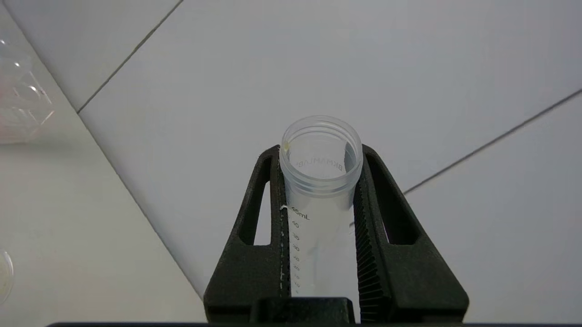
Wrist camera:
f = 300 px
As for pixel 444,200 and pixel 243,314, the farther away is pixel 444,200.
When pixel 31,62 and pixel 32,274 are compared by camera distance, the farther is pixel 31,62.
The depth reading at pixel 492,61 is thirty-three centimetres.
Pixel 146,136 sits forty-seven centimetres from the camera.
